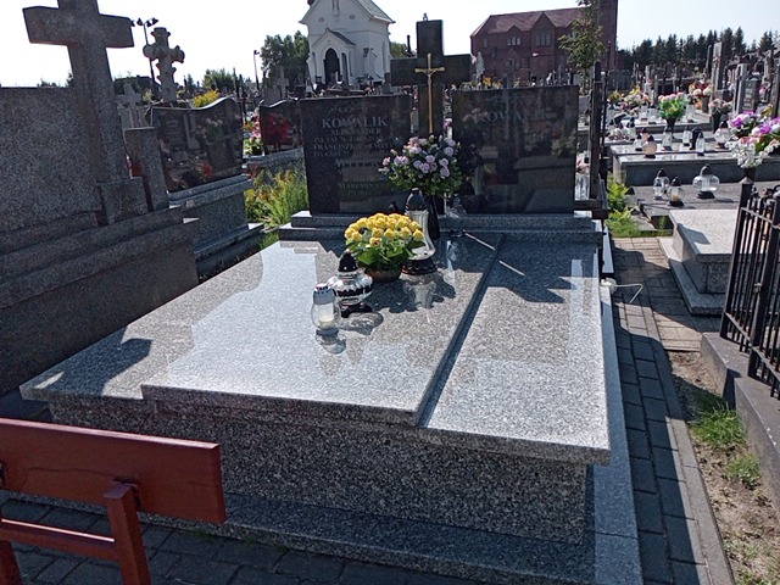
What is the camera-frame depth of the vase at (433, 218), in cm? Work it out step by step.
Edge pixels: (431, 194), (435, 241)
Actual span across the line of sight ≈ 26.9 cm
Span in the image = √((435 − 431)² + (241 − 194)²) = 47 px
Focal length ≈ 630 px
Distance = focal length × actual span ÷ span in the image = 630 × 26.9 ÷ 47 = 360.6 cm
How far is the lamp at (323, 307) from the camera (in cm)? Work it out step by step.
Edge pixels: (325, 283), (325, 337)
Actual span across the line of sight ≈ 21.4 cm
Span in the image = 337 − 283 = 54 px
Distance = focal length × actual span ÷ span in the image = 630 × 21.4 ÷ 54 = 249.7 cm
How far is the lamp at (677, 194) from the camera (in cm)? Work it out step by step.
Edge pixels: (676, 177), (675, 207)
Actual span across the line of sight ≈ 26.1 cm
Span in the image = √((676 − 675)² + (207 − 177)²) = 30 px
Distance = focal length × actual span ÷ span in the image = 630 × 26.1 ÷ 30 = 548.1 cm
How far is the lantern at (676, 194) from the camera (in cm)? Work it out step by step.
Edge pixels: (676, 177), (676, 207)
Actual span across the line of sight ≈ 26.2 cm
Span in the image = 207 − 177 = 30 px
Distance = focal length × actual span ÷ span in the image = 630 × 26.2 ÷ 30 = 550.2 cm
